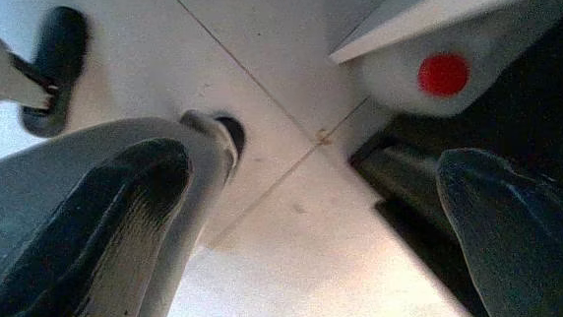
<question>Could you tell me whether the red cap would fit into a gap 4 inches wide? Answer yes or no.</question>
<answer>yes</answer>
